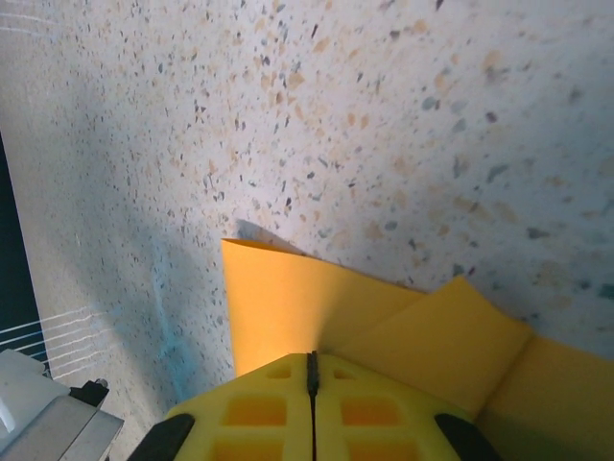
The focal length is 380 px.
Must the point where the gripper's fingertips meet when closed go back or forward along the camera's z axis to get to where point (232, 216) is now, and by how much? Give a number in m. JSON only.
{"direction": "forward", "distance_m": 0.020}

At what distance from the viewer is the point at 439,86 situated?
60 millimetres

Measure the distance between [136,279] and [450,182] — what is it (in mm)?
173

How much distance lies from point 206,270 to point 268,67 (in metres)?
0.072

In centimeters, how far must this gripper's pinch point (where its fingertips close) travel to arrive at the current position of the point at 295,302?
1.8

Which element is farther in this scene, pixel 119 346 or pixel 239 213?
pixel 119 346

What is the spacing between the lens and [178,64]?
120mm

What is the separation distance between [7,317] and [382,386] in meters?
0.679

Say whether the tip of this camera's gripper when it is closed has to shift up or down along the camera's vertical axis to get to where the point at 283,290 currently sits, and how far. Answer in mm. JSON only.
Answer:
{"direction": "up", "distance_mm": 20}

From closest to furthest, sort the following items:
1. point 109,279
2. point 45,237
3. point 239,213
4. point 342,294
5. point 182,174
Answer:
point 342,294 → point 239,213 → point 182,174 → point 109,279 → point 45,237

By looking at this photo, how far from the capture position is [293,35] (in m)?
0.081

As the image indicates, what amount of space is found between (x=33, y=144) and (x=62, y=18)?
18.3 centimetres

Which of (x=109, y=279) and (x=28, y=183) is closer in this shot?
(x=109, y=279)

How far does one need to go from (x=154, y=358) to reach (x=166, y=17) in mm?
156

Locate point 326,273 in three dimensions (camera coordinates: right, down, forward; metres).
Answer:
(0.004, 0.009, 0.086)

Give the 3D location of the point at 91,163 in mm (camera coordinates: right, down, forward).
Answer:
(-123, -40, 212)

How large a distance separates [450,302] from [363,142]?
34 mm

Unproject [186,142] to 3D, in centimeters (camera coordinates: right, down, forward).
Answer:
(-4.1, -3.1, 12.5)

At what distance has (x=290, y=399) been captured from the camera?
69mm

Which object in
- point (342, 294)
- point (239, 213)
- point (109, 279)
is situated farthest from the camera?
point (109, 279)

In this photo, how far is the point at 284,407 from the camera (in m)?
0.069

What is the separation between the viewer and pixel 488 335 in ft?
0.202

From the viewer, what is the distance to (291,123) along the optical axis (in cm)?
8.7

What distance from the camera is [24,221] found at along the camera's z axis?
0.486 meters

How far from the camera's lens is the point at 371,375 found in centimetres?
7.7

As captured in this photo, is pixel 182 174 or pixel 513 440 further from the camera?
pixel 182 174

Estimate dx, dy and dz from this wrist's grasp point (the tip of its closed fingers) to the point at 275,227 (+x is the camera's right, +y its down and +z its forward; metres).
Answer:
(-0.010, -0.036, 0.006)
